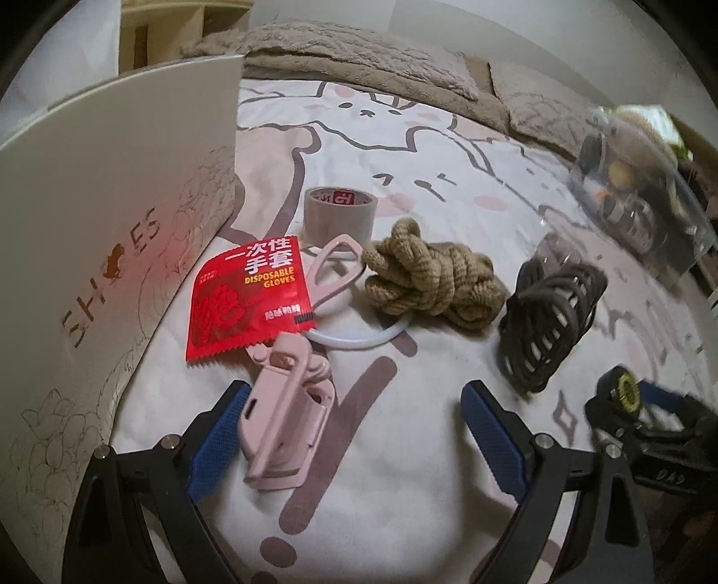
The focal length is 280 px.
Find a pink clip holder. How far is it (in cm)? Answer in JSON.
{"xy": [285, 414], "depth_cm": 8.2}
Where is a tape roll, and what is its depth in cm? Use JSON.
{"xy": [335, 211], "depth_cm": 14.7}
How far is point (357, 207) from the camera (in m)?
0.15
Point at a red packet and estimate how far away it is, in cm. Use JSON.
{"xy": [250, 294], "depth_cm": 11.5}
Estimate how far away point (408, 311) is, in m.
0.14
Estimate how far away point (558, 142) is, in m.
0.51
